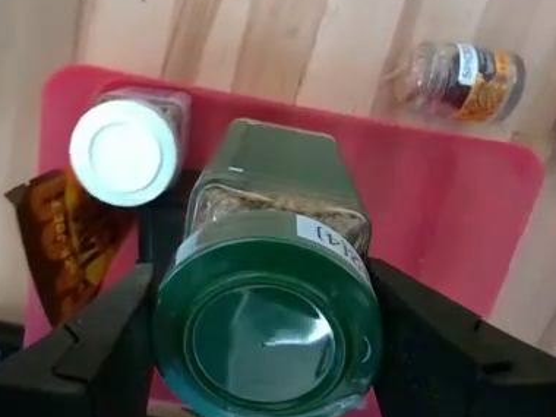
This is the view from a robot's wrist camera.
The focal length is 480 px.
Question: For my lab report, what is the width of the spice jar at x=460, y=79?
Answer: roughly 3.9 centimetres

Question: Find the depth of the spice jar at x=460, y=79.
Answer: Roughly 24.7 centimetres from the viewpoint.

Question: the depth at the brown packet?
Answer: About 22.6 centimetres.

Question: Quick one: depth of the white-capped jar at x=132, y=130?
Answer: I'd estimate 19.3 centimetres.

